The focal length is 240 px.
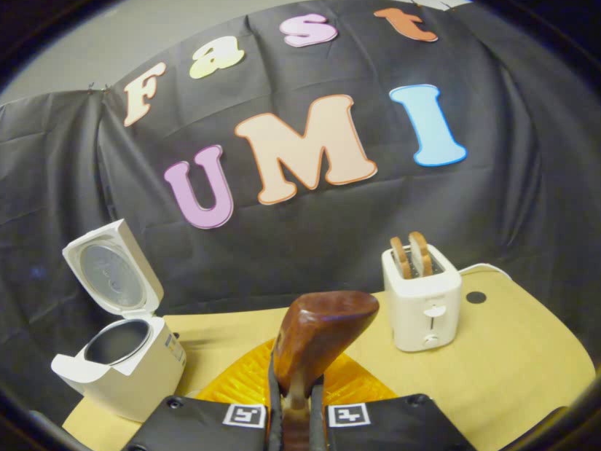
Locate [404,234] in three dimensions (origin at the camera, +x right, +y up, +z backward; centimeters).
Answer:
(32.5, -2.6, -68.3)

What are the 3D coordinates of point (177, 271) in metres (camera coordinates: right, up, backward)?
(-0.505, -0.204, -0.850)

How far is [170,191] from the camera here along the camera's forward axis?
80.2 centimetres

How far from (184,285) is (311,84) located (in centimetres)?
98.3

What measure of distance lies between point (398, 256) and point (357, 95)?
59.7 centimetres

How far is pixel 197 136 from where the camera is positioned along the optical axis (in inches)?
29.39

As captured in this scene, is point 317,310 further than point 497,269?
No

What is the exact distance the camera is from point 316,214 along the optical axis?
744 mm

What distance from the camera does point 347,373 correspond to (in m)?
0.091

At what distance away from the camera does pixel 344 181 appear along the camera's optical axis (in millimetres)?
706

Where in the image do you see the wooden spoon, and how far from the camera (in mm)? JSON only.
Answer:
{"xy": [317, 331], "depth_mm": 67}

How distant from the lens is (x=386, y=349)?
1.348 feet

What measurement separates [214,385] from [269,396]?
2.6cm

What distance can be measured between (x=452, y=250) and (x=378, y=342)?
1.416 ft

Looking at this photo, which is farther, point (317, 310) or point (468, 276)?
point (468, 276)

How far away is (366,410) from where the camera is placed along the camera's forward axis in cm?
5.6

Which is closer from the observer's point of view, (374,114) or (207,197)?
(374,114)

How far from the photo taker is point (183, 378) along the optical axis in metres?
0.403
